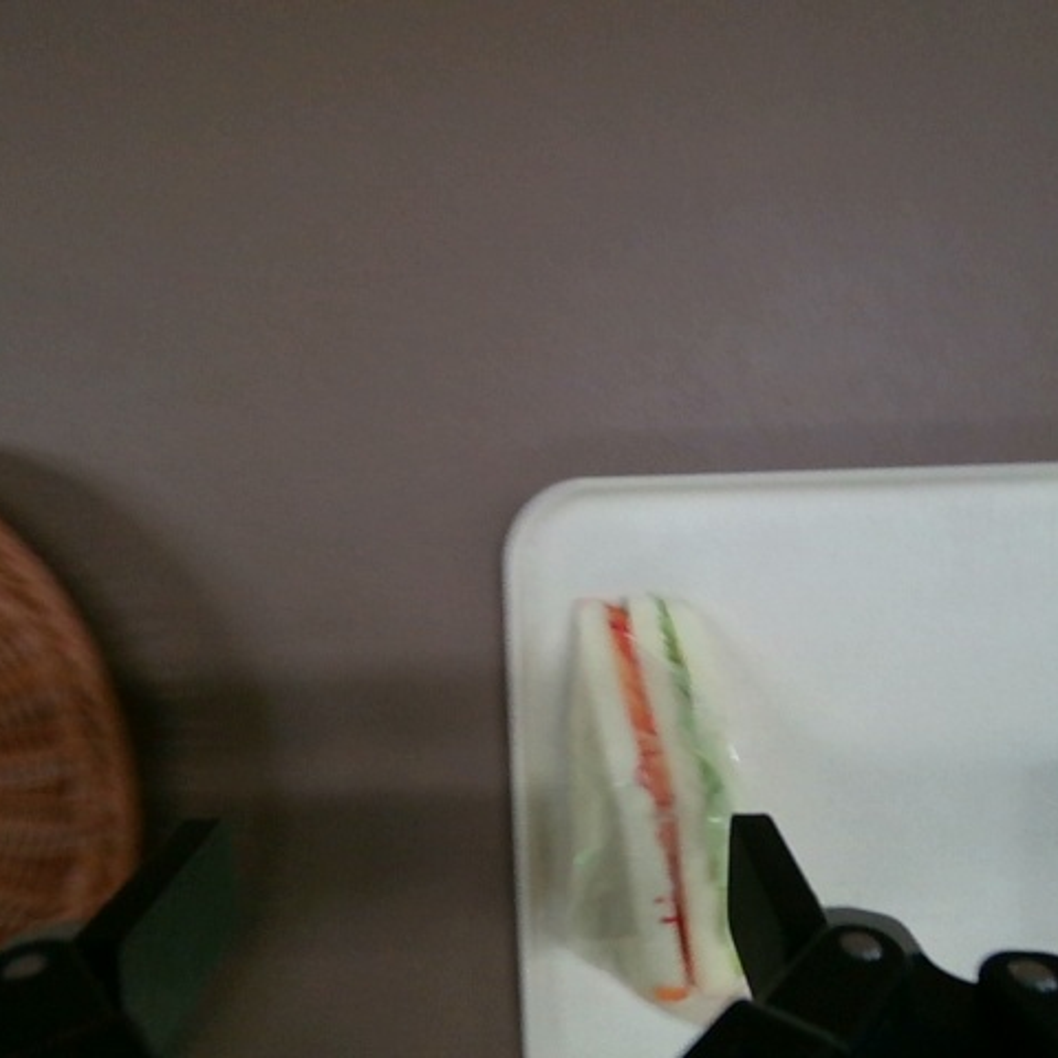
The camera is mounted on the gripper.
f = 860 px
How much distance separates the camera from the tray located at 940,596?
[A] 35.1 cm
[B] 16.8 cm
[A] 35.1 cm
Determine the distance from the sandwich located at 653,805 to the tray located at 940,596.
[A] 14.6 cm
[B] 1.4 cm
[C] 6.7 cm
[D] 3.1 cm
[A] 14.6 cm
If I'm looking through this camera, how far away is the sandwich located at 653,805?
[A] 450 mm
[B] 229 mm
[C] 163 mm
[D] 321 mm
[D] 321 mm
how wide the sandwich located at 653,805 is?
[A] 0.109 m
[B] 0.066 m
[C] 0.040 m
[B] 0.066 m
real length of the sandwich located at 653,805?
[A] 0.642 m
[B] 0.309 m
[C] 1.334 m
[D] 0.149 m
[D] 0.149 m
